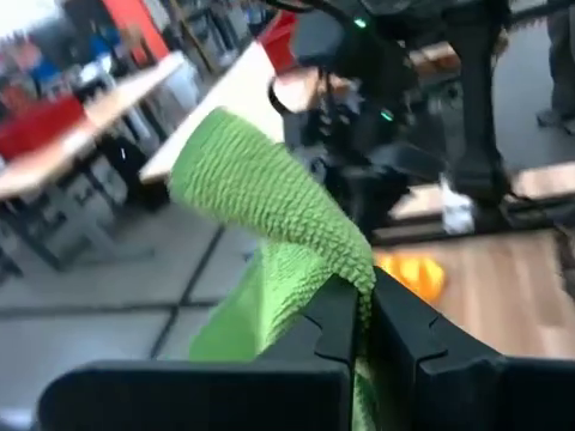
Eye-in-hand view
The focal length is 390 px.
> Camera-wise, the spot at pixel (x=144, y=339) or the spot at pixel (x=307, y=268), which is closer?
spot at pixel (x=307, y=268)
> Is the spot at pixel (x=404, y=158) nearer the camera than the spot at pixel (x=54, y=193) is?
Yes
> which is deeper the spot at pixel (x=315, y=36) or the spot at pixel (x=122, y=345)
spot at pixel (x=122, y=345)
